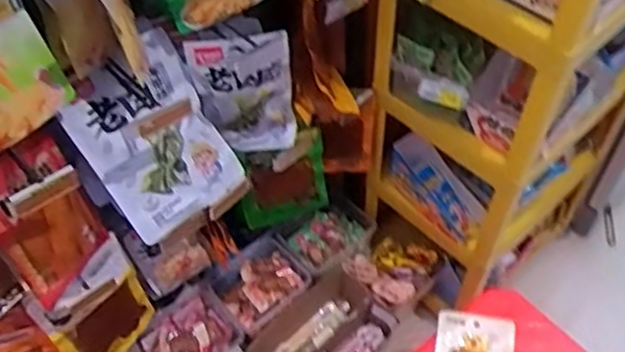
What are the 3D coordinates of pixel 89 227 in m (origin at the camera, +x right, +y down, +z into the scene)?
(-0.360, 0.083, 1.029)

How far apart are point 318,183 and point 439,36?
0.41 metres

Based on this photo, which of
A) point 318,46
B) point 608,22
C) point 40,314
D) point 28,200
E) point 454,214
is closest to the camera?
point 28,200

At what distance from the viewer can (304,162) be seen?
1.31m

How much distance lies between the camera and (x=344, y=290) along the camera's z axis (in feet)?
4.93

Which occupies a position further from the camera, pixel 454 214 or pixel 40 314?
pixel 454 214

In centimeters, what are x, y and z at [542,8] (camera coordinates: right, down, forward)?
(33.3, -24.2, 92.1)

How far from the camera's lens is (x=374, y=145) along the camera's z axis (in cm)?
136.2

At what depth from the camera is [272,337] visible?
150.7 centimetres

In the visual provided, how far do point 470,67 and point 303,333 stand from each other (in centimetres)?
74.8

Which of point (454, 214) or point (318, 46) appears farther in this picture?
point (454, 214)

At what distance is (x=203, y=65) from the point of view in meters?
1.00

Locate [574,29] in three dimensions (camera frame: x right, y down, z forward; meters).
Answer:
(0.341, -0.191, 0.828)

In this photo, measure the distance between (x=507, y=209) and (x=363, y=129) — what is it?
0.33 meters

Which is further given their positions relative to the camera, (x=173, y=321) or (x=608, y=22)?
(x=173, y=321)

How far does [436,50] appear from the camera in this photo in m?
1.16

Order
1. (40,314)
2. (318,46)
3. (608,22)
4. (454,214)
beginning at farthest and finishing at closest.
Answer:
1. (454,214)
2. (318,46)
3. (40,314)
4. (608,22)

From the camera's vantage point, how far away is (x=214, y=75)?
1.02 meters

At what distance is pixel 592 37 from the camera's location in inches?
34.65

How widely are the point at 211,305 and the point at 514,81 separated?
2.640 feet

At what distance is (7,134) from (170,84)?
0.915 ft

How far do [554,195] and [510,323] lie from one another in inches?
16.09

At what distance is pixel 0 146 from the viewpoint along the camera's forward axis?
82.3 cm
